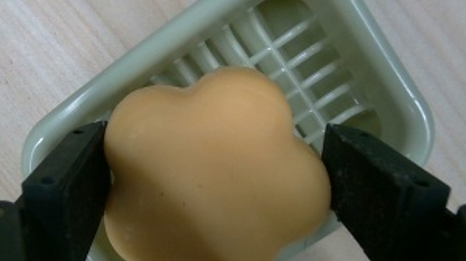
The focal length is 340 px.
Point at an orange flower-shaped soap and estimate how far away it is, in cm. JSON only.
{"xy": [219, 196], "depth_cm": 7.3}
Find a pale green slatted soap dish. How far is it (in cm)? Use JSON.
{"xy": [283, 22], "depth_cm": 11.7}
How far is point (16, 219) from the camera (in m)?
0.06
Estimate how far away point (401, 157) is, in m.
0.07
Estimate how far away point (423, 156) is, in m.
0.10
